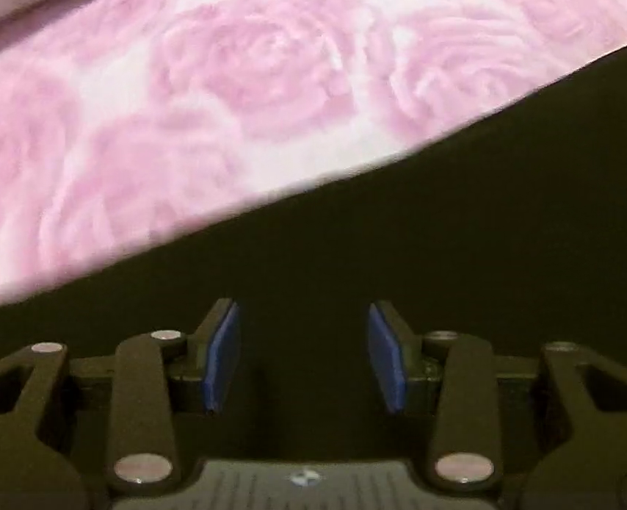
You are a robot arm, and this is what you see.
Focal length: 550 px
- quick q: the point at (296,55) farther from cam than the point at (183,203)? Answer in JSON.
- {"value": true}
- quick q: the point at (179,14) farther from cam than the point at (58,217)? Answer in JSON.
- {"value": true}
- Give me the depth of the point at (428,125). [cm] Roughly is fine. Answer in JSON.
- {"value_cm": 27}
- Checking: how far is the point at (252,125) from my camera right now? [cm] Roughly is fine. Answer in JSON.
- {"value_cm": 27}
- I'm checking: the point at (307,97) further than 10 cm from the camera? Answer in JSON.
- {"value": true}
